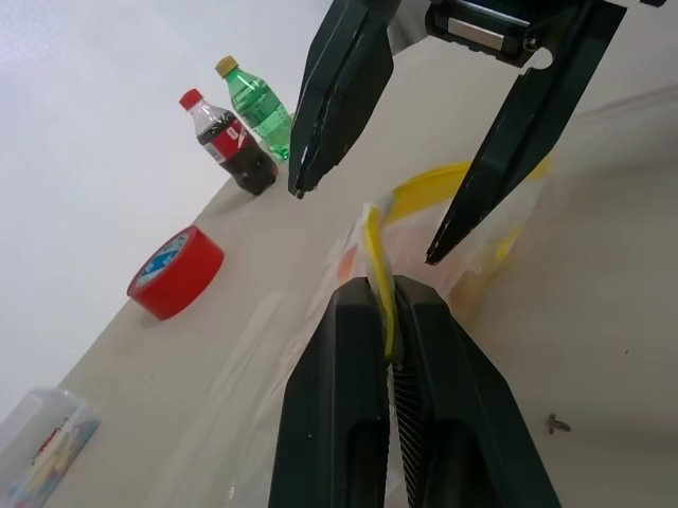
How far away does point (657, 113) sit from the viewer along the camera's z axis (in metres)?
0.216

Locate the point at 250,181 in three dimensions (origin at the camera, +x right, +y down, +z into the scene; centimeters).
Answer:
(-12.2, -10.3, 57.3)

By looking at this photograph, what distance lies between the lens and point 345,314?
75mm

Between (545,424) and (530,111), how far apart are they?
107 mm

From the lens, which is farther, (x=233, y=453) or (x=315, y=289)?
(x=315, y=289)

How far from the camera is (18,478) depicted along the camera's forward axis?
382 mm

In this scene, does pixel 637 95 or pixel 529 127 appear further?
pixel 637 95

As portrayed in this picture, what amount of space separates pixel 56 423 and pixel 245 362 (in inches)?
10.43

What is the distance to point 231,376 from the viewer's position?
30.1cm

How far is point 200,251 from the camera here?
1.560ft

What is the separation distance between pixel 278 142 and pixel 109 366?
14.46 inches

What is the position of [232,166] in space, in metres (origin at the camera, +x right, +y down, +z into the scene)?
(-0.143, -0.120, 0.558)

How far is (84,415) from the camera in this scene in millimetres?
378

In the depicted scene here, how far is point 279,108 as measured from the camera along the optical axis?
0.588m

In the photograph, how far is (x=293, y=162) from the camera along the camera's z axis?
109mm

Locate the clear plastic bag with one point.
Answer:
(425, 231)

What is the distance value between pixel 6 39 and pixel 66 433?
0.680 m
